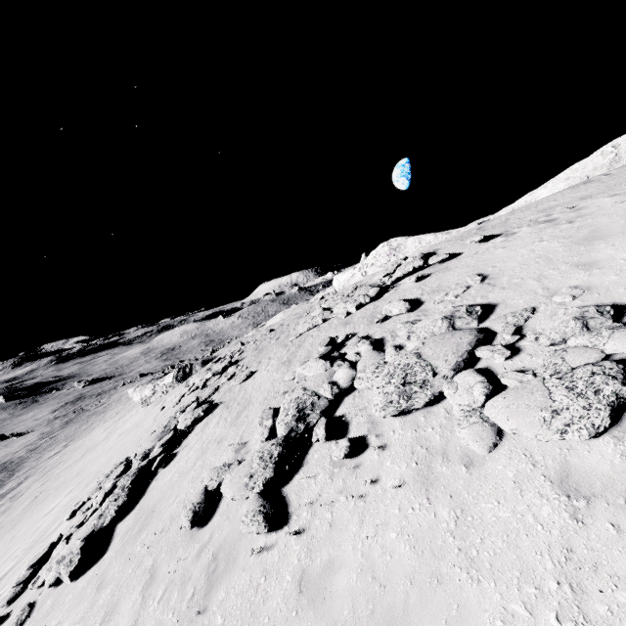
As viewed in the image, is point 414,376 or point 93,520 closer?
point 414,376

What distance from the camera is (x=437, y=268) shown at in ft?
42.4

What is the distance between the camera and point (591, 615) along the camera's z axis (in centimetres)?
326

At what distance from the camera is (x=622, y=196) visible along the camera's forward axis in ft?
30.2

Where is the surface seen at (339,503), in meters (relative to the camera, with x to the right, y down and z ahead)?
(0.52, 3.68, 6.05)

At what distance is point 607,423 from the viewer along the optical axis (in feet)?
14.5

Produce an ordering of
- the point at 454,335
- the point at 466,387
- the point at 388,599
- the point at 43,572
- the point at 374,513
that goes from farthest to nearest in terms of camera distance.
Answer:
the point at 43,572 → the point at 454,335 → the point at 466,387 → the point at 374,513 → the point at 388,599

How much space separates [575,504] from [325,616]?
3839 millimetres

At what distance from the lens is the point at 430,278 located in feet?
39.9

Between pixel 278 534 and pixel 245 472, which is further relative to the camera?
pixel 245 472

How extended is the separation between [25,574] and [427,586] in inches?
553

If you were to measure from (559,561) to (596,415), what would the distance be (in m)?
2.05

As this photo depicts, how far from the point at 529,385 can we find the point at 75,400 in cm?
9699

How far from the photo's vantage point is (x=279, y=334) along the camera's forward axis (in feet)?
69.7

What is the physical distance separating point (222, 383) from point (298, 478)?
417 inches

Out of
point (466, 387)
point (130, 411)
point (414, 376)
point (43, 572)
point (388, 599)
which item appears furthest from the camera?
point (130, 411)

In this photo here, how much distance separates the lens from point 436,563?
14.3 feet

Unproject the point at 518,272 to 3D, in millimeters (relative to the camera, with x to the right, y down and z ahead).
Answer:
(5715, -1127, 8688)

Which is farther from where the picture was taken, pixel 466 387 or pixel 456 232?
pixel 456 232

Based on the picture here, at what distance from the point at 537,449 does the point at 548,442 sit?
7.5 inches

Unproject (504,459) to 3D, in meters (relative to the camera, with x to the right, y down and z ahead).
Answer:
(3.03, 2.32, 4.96)

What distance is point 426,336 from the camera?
8.12 metres

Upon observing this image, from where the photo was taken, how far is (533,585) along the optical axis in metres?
3.67
